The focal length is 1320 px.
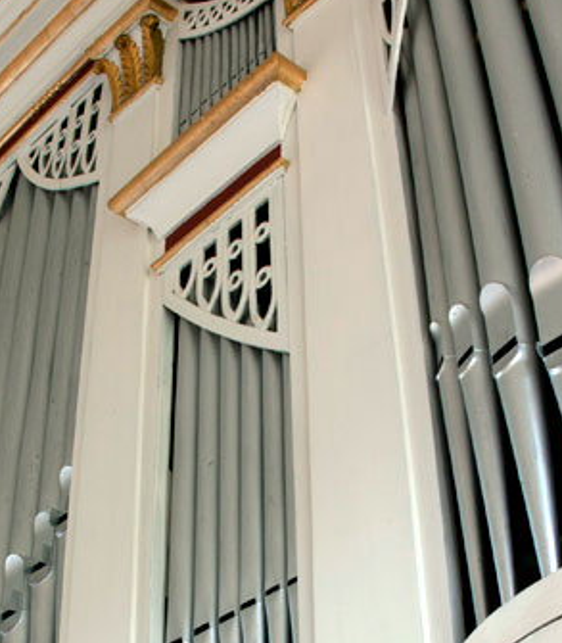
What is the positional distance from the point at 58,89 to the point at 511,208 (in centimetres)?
274

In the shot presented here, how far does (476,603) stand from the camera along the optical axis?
2.51m

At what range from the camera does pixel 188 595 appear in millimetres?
3188

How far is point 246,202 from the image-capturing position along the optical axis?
12.3 ft

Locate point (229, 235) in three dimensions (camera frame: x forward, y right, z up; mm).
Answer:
(3791, -149, 248)

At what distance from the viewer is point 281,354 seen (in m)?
3.38

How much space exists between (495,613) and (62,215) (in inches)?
108

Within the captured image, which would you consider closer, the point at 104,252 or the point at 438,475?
the point at 438,475

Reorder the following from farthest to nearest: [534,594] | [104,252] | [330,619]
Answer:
[104,252]
[330,619]
[534,594]

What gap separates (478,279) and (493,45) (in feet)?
2.04

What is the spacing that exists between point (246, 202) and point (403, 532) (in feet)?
4.50

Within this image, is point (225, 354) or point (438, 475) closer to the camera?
point (438, 475)

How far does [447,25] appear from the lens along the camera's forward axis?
3259 mm

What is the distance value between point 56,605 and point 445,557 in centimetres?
149

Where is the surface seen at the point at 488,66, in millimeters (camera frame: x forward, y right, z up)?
(3061, 477, 588)

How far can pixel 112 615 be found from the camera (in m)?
3.30

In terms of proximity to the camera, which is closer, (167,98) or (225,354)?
(225,354)

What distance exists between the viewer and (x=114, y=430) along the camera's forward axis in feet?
12.0

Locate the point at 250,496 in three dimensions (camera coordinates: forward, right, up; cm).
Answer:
(318, -7, -42)

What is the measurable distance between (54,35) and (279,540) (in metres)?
2.80

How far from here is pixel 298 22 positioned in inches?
154

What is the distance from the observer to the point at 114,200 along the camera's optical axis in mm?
4095

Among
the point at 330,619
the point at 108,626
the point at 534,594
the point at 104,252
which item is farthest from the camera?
the point at 104,252
